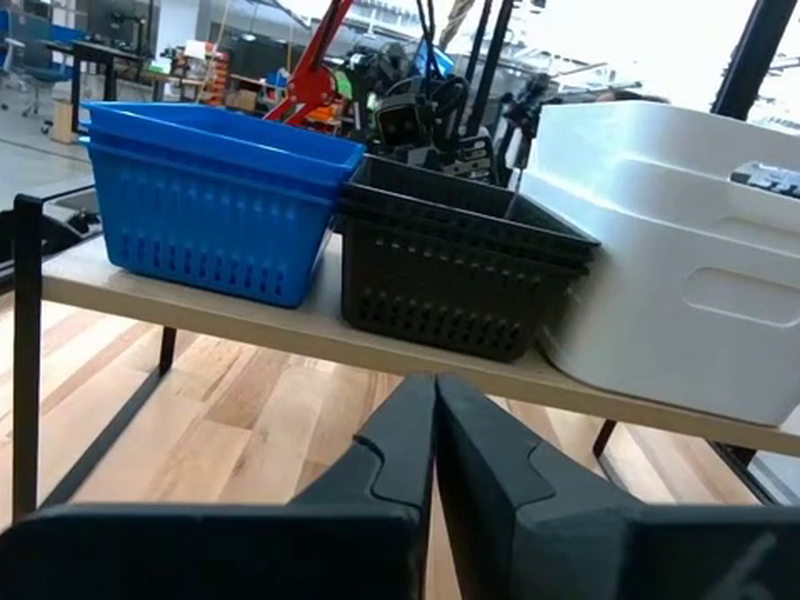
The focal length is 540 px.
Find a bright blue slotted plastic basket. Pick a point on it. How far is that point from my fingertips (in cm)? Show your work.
Where the fingertips would meet: at (441, 398), depth ~ 11.0 cm
Bright blue slotted plastic basket: at (219, 182), depth ~ 22.1 cm
Forward = object depth - fingertip depth = 22.1 - 11.0 = 11.1 cm
Right of the fingertips ~ -8.1 cm
Down from the fingertips ~ -6.9 cm
Total distance = sqrt(forward**2 + right**2 + down**2) = sqrt(11.1**2 + (-8.1)**2 + (-6.9)**2) = 15.4 cm
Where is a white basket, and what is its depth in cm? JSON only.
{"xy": [705, 324], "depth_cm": 23.9}
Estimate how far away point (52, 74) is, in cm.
493.5
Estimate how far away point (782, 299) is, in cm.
23.3
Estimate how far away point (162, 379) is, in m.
0.433
